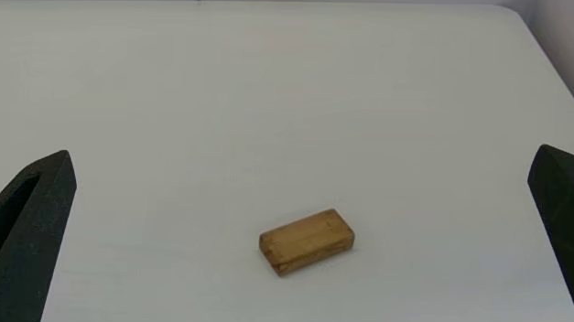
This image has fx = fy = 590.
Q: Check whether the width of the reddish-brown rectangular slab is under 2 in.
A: Yes.
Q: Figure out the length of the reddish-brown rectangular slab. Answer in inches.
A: 2.4 in.
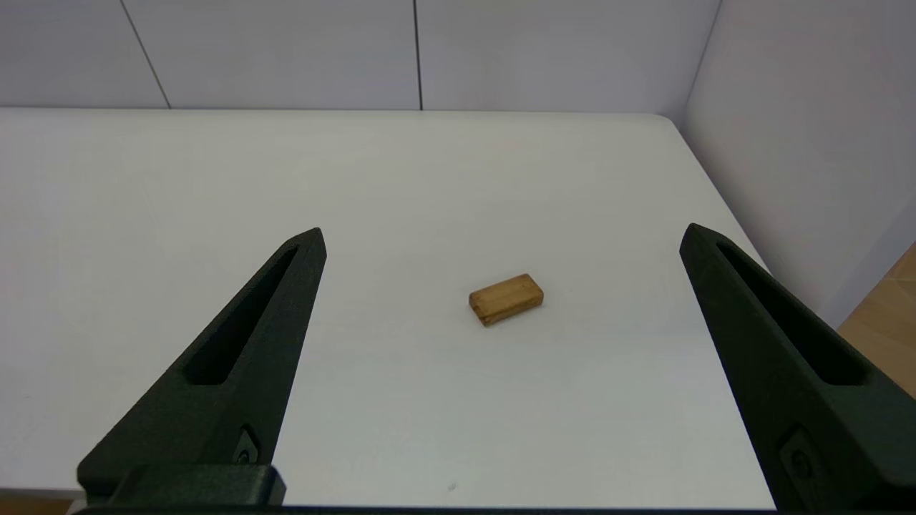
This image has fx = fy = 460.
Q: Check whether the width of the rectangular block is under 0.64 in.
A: No.
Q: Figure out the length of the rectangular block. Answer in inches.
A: 2.5 in.
